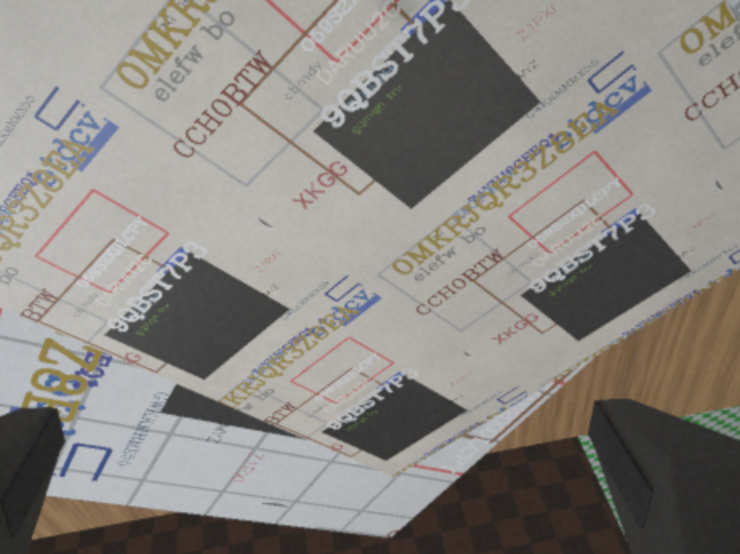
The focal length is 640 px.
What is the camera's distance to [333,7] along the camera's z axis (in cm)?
15.3

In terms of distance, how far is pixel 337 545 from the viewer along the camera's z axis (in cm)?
62.5

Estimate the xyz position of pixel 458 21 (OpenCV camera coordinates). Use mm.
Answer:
(22, -64, 161)

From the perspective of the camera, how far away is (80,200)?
0.18 meters

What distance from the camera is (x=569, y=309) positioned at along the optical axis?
247 mm

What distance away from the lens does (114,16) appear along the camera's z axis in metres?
0.14

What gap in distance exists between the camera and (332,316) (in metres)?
0.23

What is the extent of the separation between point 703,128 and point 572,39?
5.8 cm

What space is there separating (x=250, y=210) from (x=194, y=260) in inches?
1.03

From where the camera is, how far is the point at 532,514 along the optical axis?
2.068 ft

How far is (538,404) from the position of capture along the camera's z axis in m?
0.29

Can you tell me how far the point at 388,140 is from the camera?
181mm

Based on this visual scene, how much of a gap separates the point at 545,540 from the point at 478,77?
54.7 centimetres

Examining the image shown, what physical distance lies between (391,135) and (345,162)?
15 mm

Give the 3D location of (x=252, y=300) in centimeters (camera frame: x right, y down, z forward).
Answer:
(-4.0, 0.8, 21.6)

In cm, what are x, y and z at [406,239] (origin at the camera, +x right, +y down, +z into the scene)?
(1.1, -1.2, 20.9)
